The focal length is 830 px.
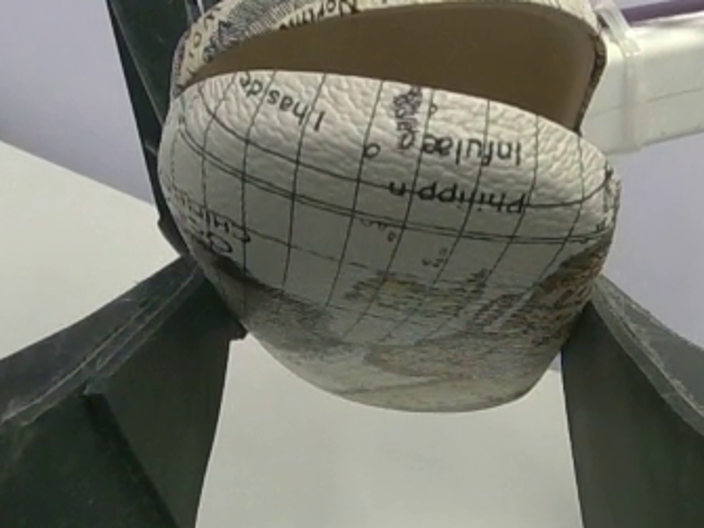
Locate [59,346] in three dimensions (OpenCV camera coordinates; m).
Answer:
(-0.035, 0.010, 0.104)

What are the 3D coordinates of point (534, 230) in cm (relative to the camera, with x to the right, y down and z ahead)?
(2.1, -0.4, 9.5)

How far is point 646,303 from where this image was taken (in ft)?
2.745

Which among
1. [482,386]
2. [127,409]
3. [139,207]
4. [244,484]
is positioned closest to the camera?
[127,409]

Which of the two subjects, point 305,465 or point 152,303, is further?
point 305,465

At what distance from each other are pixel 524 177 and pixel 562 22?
0.068 feet

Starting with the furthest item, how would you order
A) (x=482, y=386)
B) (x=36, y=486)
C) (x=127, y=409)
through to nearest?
(x=482, y=386), (x=127, y=409), (x=36, y=486)

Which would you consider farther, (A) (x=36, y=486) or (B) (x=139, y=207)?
(B) (x=139, y=207)

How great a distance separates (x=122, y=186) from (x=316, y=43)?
816 millimetres

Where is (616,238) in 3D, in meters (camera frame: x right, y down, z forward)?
(0.266, -0.025, 0.809)

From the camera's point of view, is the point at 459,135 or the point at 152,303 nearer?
the point at 459,135

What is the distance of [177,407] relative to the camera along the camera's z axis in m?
0.125

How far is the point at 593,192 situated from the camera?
3.72 inches

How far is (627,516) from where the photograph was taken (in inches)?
3.90

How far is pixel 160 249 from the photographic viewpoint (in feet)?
2.423

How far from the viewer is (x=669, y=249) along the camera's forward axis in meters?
0.801

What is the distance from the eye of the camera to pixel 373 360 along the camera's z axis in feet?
0.405

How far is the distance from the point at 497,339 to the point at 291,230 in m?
0.034

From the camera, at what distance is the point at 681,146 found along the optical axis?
747 millimetres

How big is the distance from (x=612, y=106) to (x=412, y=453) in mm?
377

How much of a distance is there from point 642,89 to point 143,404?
0.277 m

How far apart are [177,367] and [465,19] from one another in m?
0.065

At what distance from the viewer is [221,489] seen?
1.772ft
